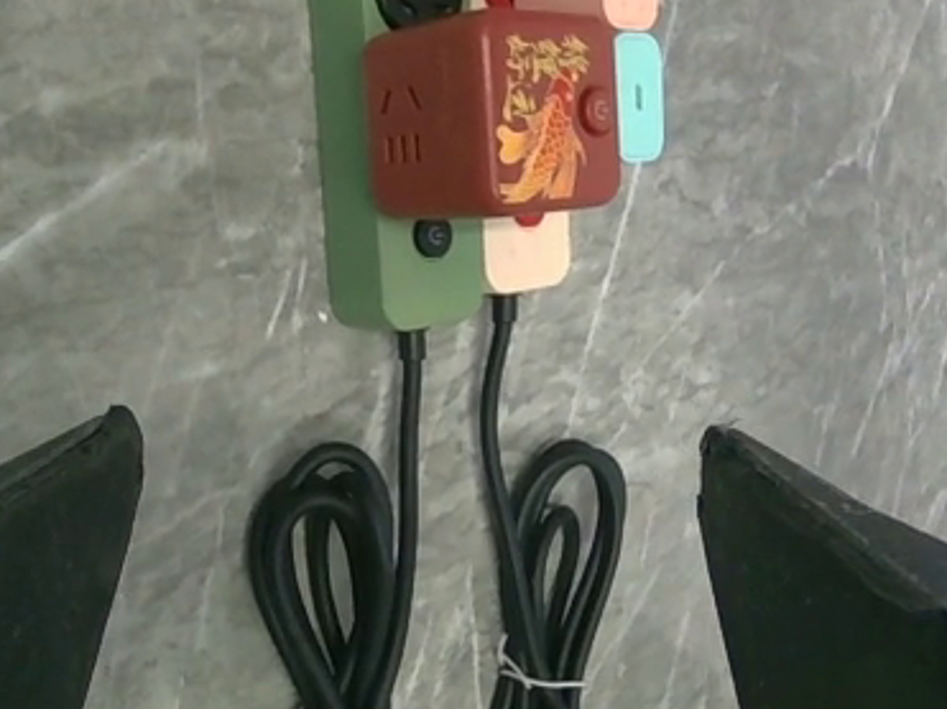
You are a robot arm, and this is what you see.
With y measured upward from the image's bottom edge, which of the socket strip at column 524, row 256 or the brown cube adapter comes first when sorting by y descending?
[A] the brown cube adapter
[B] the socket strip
A
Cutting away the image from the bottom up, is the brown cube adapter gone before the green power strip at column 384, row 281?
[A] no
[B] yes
A
